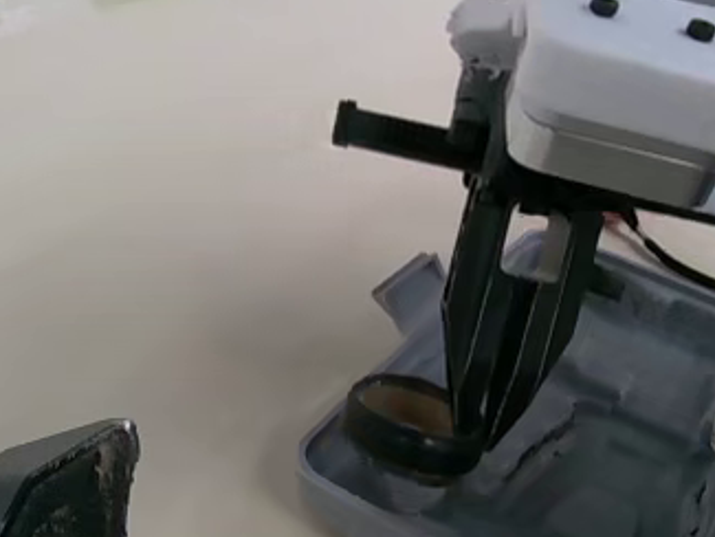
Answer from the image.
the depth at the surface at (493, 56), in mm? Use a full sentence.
The surface at (493, 56) has a depth from the camera of 211 millimetres.
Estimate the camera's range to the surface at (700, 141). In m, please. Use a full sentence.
Relative to the camera, the surface at (700, 141) sits at a depth of 0.157 metres.
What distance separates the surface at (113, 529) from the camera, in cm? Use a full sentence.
Relative to the camera, the surface at (113, 529) sits at a depth of 9.4 centimetres.
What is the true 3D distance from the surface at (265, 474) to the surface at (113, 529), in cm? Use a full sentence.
The distance from the surface at (265, 474) to the surface at (113, 529) is 17.0 centimetres.
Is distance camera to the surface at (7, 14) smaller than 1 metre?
yes
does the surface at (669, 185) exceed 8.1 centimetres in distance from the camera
yes
